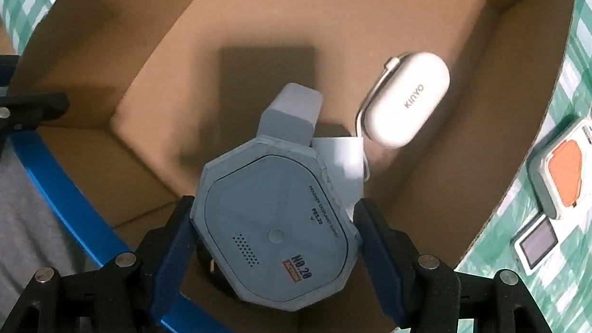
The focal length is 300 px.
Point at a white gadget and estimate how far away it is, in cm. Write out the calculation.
Position in the image: (271, 219)
Edge pixels: (193, 223), (334, 186)
Size in the image = √((334 − 193)² + (223 − 186)²) = 146 px
Real size ≈ 5.3 cm
Distance from the camera = focal length × real size / size in the image = 300 × 5.3 / 146 = 10.9 cm
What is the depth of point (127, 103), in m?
0.228
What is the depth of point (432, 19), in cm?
20.0
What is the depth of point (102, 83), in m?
0.195
